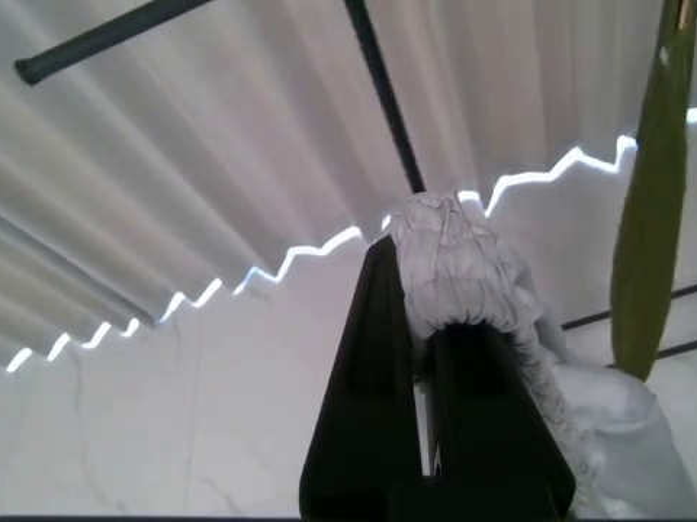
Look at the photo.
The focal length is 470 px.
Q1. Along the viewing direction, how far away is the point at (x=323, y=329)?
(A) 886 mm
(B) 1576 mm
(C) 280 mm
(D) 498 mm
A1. (B)

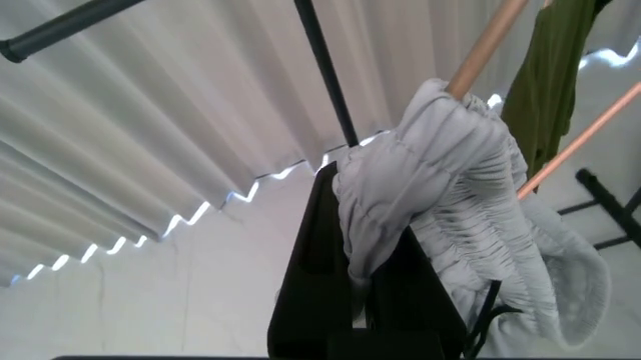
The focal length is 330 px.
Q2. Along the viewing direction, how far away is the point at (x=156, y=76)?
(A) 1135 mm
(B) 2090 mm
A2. (A)

